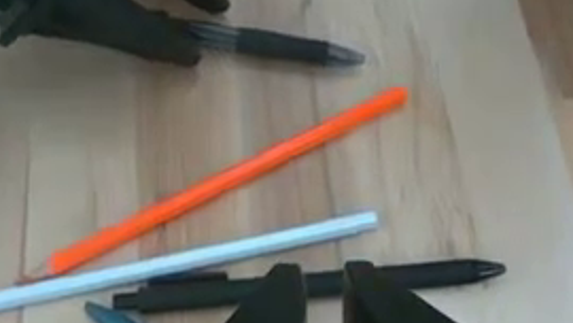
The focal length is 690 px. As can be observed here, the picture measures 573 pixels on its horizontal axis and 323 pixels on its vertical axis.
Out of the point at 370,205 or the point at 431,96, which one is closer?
the point at 370,205

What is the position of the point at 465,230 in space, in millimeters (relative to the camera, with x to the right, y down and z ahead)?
(71, 27, 275)

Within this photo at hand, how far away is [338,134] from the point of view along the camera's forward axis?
289 mm

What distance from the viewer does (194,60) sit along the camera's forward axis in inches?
11.70

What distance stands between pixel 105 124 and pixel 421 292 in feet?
0.477

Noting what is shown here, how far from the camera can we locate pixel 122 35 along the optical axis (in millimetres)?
272

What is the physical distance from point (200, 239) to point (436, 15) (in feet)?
0.488

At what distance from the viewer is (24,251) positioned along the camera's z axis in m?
0.263

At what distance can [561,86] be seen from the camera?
30.5 cm

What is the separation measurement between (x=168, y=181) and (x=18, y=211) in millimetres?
61

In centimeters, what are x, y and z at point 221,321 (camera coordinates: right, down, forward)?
(-2.4, 6.0, 25.6)

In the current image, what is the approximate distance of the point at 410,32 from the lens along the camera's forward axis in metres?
0.313

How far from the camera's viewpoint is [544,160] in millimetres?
289

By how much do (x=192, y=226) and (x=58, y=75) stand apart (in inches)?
3.62

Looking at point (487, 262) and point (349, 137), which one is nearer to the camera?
point (487, 262)

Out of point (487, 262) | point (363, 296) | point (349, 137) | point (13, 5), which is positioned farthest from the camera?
point (349, 137)

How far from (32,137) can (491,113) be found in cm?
19.4

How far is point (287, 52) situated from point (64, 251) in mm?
126

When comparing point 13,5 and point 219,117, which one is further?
point 219,117

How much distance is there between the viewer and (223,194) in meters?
0.277

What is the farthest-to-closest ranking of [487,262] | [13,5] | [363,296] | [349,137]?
[349,137] → [487,262] → [13,5] → [363,296]

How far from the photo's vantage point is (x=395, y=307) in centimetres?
8.8

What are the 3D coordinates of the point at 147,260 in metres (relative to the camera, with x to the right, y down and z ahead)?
(-0.054, 0.038, 0.262)
